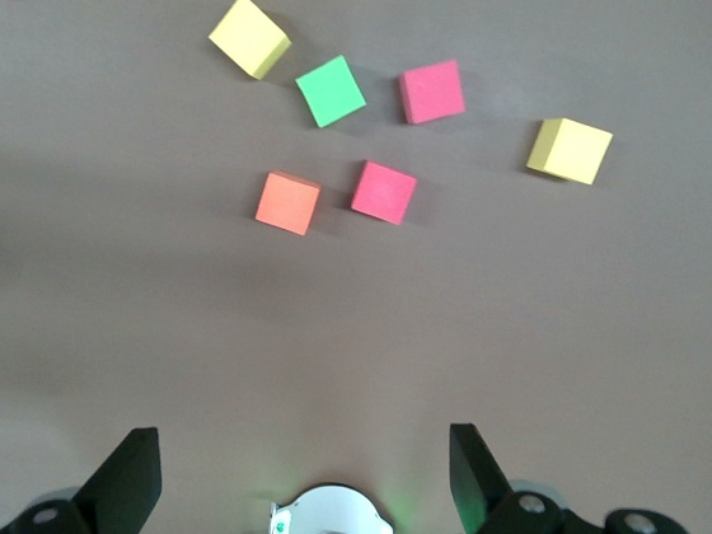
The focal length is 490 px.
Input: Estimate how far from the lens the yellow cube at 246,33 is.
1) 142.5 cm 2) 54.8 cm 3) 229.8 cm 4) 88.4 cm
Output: 2
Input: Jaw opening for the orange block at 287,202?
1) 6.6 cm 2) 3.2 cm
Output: 1
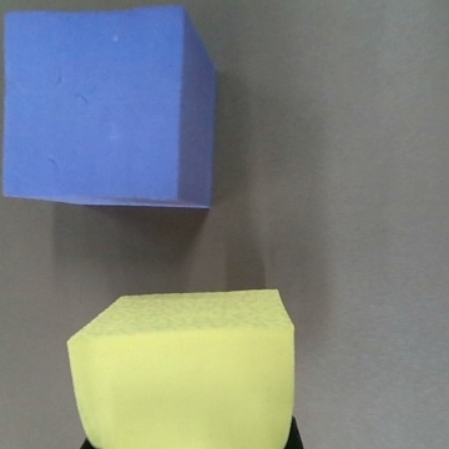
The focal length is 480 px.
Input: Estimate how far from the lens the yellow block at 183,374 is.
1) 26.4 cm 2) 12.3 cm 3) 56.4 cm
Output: 2
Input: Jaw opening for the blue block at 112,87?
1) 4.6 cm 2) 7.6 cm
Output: 2
